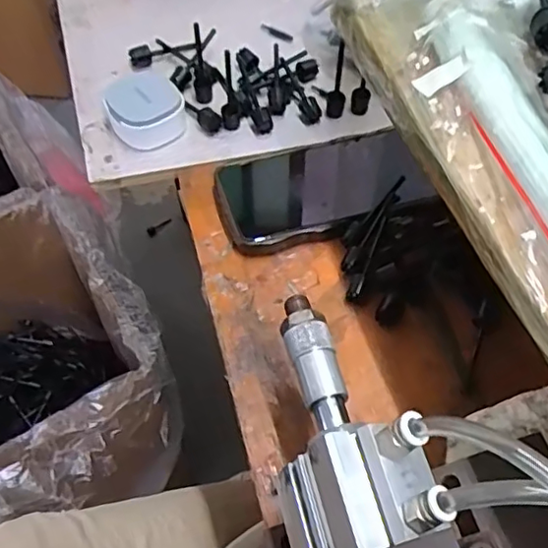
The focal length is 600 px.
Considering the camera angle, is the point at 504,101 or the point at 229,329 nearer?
the point at 504,101

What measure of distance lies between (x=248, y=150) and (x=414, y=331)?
0.194 m

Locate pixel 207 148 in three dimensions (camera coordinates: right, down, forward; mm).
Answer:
(-51, -95, 479)

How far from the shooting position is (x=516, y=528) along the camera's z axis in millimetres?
361

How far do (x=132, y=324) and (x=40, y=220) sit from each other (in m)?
0.219

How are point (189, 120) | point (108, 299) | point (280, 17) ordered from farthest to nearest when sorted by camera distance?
point (108, 299) > point (280, 17) > point (189, 120)

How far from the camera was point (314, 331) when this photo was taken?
297 mm

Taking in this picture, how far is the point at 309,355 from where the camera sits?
290 millimetres

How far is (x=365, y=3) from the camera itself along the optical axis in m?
0.337

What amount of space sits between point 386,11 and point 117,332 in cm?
48.5

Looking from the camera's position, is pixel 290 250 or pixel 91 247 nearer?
pixel 290 250

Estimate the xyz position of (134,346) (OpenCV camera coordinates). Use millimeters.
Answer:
(-155, 83, 666)

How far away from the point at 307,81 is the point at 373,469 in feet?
1.197

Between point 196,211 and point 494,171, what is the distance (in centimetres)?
23.3

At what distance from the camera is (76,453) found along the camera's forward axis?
60.5cm

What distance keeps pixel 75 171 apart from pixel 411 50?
0.888m

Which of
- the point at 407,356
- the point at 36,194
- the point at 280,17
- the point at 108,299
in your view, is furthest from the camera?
the point at 36,194

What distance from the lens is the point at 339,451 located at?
9.49 inches

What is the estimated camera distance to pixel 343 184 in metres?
0.585

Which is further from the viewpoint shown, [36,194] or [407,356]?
[36,194]

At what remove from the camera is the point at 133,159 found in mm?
471

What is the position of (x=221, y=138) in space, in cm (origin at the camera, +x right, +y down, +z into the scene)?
(-4.0, -10.3, 48.1)

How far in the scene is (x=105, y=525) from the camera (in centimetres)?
48.3
